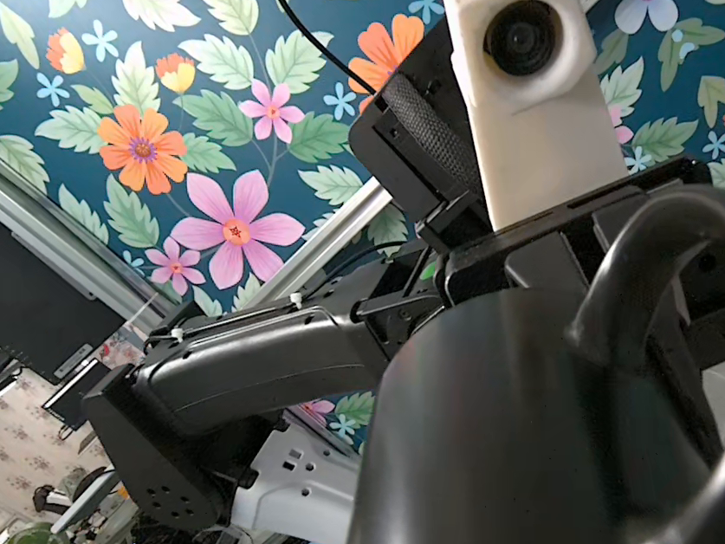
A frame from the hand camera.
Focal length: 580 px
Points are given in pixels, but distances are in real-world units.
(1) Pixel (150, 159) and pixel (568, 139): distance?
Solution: 64.6 cm
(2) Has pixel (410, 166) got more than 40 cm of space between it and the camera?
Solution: nope
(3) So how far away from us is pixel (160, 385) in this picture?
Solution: 41.5 cm
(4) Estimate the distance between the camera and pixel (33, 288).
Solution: 92.8 cm
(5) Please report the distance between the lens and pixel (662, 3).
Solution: 56.6 cm
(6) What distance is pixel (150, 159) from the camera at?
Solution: 75.6 cm
